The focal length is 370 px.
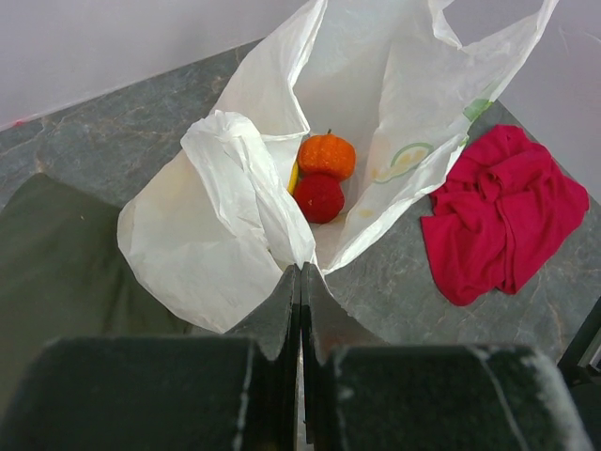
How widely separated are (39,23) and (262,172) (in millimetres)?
416

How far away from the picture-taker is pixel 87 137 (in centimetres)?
48.0

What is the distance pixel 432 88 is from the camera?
0.28 meters

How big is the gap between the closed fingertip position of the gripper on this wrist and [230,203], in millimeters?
50

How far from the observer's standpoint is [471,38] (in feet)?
2.49

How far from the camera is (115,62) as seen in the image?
1.606 feet

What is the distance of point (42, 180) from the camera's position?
0.40m

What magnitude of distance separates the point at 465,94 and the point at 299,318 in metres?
0.23

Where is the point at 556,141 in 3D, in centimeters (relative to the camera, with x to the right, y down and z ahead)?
(50.8, -17.3, 73.8)

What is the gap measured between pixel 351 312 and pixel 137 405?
18.52 inches

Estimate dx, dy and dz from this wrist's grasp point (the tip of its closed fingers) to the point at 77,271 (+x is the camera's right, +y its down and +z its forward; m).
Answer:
(-0.239, 0.028, 0.235)

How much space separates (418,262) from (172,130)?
403mm

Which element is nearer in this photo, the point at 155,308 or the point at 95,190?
the point at 155,308

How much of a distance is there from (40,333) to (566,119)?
89.5 cm

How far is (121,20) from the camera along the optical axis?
448 mm

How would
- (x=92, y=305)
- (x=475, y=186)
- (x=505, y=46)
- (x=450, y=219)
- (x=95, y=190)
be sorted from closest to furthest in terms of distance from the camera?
(x=505, y=46) → (x=92, y=305) → (x=95, y=190) → (x=450, y=219) → (x=475, y=186)

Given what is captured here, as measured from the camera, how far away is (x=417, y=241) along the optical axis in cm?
55.7

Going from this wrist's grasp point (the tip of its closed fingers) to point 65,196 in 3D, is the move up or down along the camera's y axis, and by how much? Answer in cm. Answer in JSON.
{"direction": "up", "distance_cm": 5.2}

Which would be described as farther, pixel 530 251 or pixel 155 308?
pixel 530 251

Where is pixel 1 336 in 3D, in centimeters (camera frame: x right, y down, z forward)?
(-28.3, 10.2, 33.8)

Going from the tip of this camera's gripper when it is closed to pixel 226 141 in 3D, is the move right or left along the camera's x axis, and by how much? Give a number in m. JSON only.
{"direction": "left", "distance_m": 0.030}

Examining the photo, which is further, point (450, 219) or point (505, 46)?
point (450, 219)

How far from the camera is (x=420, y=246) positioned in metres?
0.55

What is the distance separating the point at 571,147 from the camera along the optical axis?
0.72 m

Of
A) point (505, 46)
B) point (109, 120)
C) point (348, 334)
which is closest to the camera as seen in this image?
point (348, 334)

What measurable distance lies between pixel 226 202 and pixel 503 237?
1.753ft

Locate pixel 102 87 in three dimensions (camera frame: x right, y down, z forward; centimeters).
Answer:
(-28.2, -19.3, 50.6)
